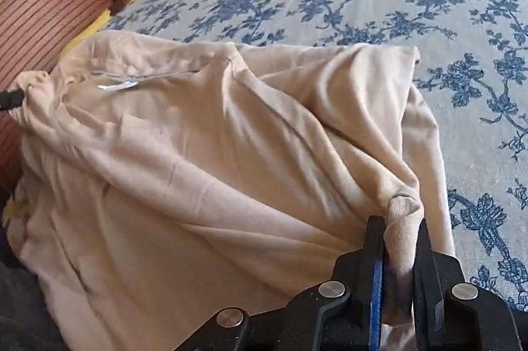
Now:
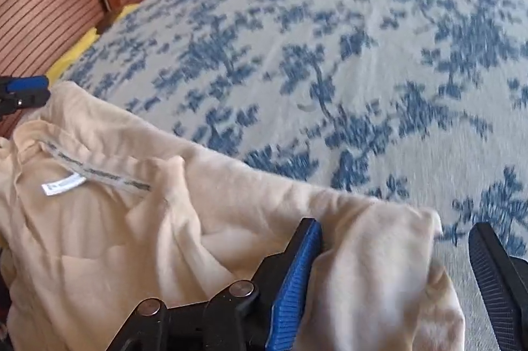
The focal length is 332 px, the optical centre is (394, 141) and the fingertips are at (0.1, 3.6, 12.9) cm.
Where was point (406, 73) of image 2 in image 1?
[394, 6]
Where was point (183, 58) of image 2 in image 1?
[215, 10]
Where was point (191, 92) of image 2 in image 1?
[227, 27]
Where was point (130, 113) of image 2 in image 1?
[175, 42]
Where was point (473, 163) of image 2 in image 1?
[442, 51]
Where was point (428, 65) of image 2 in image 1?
[410, 2]
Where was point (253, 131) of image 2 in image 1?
[282, 42]
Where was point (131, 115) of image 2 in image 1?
[176, 42]
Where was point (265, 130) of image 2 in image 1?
[291, 40]
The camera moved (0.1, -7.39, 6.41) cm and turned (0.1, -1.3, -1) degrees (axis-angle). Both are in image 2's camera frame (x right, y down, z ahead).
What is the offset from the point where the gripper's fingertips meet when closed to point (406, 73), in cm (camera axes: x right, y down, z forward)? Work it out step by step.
Same point in image 1: (394, 6)
Lens distortion: too large to triangulate
Depth by eye: about 21.1 cm
Right of the camera = (x - centre x) * depth / focal length = (406 - 394) * 21.1 / 332 = 0.8 cm
Down from the camera = (y - centre y) * depth / focal length = (73 - 141) * 21.1 / 332 = -4.3 cm
Offset = (right, down, depth) - fingertips = (0.8, -4.3, 21.1) - (0.1, 3.6, 12.9) = (0.7, -7.9, 8.2) cm
Between the fingers? no
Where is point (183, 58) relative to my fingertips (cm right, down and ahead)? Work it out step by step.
Same point in image 1: (215, 10)
Lens distortion: too large to triangulate
Depth by eye: about 24.6 cm
Right of the camera: about -18.9 cm
Down from the camera: about -7.4 cm
Offset = (right, down, depth) - fingertips = (-18.9, -7.4, 24.6) - (0.1, 3.6, 12.9) = (-19.0, -11.0, 11.7) cm
Between the fingers? no
